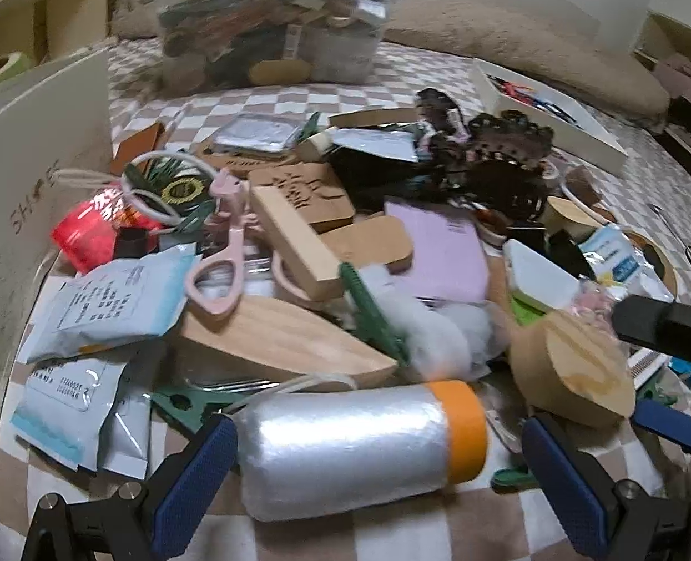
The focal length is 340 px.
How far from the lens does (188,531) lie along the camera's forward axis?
0.212ft

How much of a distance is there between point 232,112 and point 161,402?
346mm

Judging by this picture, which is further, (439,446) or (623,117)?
(623,117)

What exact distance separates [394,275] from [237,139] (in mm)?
192

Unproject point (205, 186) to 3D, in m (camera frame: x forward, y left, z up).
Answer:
(0.222, 0.100, 0.068)

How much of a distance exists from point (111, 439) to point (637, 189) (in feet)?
2.459

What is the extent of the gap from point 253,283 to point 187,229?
5.4 centimetres

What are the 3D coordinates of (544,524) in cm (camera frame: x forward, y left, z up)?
(10.6, -9.0, -11.0)

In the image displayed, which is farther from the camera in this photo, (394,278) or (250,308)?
(394,278)

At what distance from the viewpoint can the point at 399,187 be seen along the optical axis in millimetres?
234

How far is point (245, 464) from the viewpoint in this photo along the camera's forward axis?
94 millimetres

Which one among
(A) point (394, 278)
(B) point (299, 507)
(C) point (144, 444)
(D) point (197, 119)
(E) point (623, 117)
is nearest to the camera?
(B) point (299, 507)

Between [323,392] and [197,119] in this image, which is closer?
[323,392]

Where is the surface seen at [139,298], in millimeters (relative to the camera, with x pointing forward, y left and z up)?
(132, 92, -5)

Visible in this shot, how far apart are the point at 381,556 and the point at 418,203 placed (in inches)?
8.52

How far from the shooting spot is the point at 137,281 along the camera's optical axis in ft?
0.462

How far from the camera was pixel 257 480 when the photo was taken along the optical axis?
89mm

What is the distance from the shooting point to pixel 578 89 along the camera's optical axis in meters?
0.787

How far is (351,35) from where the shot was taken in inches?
16.35

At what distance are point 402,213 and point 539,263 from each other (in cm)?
9.6

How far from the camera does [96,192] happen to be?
0.184m

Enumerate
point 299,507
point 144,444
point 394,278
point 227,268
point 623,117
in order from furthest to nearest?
point 623,117
point 394,278
point 227,268
point 144,444
point 299,507

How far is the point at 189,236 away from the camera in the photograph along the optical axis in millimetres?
179
